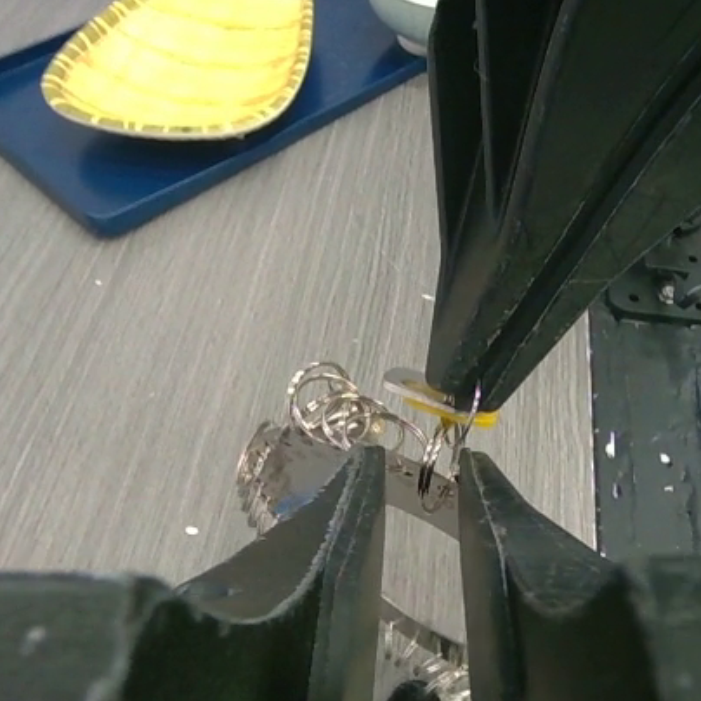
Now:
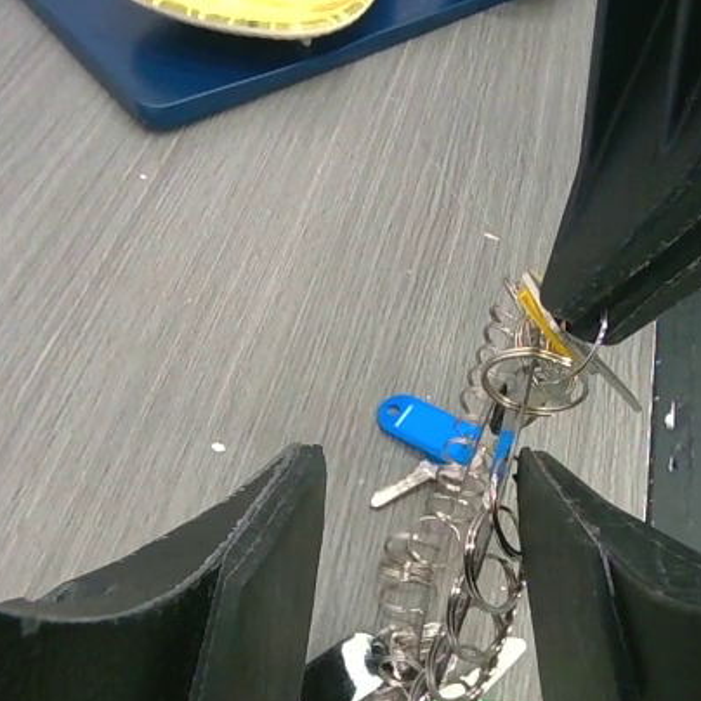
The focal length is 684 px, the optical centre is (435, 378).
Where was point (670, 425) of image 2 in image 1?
[611, 455]
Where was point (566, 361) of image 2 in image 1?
moved
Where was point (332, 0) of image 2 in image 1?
[259, 94]
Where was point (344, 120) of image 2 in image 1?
[282, 205]
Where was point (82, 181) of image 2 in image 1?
[41, 294]
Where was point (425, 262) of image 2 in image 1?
[369, 330]
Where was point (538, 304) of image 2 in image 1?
moved
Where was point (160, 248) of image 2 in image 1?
[120, 349]
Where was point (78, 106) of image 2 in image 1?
[32, 223]
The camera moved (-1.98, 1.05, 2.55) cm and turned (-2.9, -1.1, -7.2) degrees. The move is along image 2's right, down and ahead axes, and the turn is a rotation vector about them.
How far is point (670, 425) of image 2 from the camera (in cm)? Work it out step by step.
Same point in image 1: (611, 455)
Lens distortion: small
With the camera's turn undone = (611, 455) rotated by (2.9, 1.1, 7.2) degrees = (615, 443)
Shift in x = 615 - 670 = -55 px
Pixels from centre = 615 - 435 = 180 px
Depth = (focal length × move right - pixels from centre × move ahead) / shift = (684 × (-1.98) - 180 × 2.55) / (-55) = (-1354.32 - 459) / (-55) = -1813.32 / (-55) = 33.0 cm
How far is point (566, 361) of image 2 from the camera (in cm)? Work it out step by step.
Same point in image 1: it moved, so can't triangulate
Depth by eye ≈ 13.3 cm
